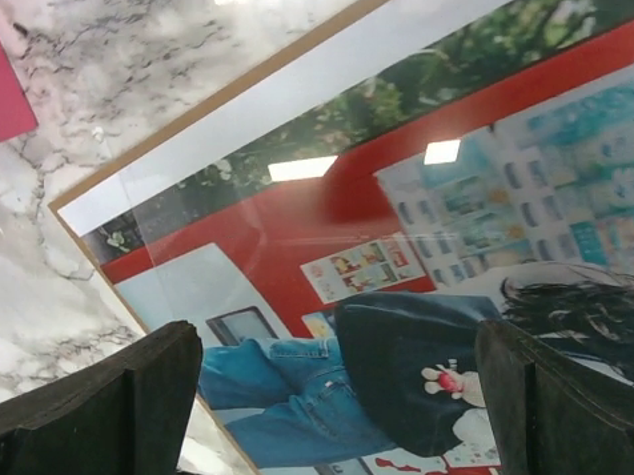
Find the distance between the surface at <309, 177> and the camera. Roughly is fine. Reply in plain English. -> Along the camera's viewing axis, the surface at <309, 177> is 165 mm out.
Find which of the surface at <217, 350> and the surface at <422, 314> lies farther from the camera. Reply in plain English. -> Out of the surface at <217, 350> and the surface at <422, 314>, the one further from the camera is the surface at <217, 350>.
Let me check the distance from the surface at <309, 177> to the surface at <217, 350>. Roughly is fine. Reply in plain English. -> The surface at <309, 177> and the surface at <217, 350> are 103 mm apart.
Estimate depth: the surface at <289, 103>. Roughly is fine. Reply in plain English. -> The surface at <289, 103> sits 155 mm from the camera.
